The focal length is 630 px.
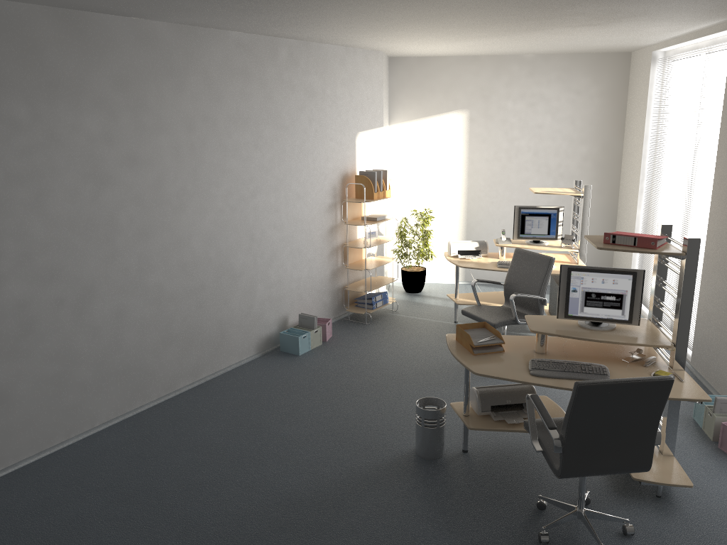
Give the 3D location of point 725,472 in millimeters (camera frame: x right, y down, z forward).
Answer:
(2362, 1305, 4111)

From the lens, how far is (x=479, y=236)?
854 centimetres

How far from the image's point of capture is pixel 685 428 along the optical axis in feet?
15.4

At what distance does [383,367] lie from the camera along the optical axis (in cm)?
586

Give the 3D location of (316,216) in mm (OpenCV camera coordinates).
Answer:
(-501, -591, 6678)

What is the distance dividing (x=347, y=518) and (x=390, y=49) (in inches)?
205

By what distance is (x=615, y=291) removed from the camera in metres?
4.10

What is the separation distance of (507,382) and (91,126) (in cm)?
389

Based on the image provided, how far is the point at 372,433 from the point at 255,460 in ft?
2.88

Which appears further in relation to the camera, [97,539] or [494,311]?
[494,311]

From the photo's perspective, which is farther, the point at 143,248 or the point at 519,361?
the point at 143,248

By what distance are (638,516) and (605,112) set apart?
569 centimetres

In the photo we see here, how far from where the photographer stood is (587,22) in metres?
5.08

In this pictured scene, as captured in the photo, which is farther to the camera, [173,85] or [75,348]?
[173,85]

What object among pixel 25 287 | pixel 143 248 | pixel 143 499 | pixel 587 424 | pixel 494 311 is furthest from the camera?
pixel 494 311

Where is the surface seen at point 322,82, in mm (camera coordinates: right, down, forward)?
(-420, -1955, 6480)

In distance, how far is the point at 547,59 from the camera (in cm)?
789

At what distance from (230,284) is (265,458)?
1.90m

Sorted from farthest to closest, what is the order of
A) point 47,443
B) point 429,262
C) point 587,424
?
point 429,262, point 47,443, point 587,424

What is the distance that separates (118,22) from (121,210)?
4.38 feet

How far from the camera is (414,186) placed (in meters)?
8.47

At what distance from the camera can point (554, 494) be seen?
3891 millimetres

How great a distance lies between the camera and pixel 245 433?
468cm
